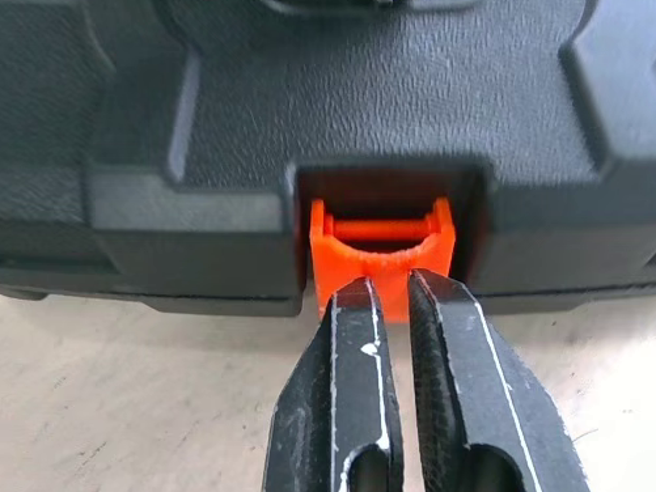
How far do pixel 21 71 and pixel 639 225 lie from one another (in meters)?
0.122

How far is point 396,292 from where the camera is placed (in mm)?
97

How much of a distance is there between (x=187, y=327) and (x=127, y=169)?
55mm

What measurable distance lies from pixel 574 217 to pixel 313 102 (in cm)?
5.1

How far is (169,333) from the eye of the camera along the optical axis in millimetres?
135

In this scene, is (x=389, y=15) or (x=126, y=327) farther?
(x=126, y=327)

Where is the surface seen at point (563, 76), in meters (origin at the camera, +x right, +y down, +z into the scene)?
(0.044, -0.032, 0.095)

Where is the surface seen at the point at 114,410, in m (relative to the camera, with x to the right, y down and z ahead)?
(-0.053, 0.040, 0.129)

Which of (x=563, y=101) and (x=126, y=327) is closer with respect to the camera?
(x=563, y=101)

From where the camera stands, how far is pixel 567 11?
10.1 cm

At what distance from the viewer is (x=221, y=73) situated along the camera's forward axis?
10.0cm

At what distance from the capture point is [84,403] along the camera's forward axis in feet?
0.426

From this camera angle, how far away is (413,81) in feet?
0.314

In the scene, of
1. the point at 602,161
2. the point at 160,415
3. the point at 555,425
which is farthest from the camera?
the point at 160,415

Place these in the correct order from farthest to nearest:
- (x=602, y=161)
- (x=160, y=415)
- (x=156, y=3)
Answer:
(x=160, y=415) → (x=156, y=3) → (x=602, y=161)

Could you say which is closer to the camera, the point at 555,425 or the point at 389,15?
the point at 555,425

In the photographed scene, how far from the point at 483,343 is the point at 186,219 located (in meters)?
0.055

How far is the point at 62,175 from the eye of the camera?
3.71 inches

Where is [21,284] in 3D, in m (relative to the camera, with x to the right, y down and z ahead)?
(-0.069, 0.009, 0.117)

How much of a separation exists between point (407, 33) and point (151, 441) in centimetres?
10.9

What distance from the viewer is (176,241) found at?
95 millimetres

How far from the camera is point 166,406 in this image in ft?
0.421

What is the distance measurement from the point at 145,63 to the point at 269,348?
7.2 cm
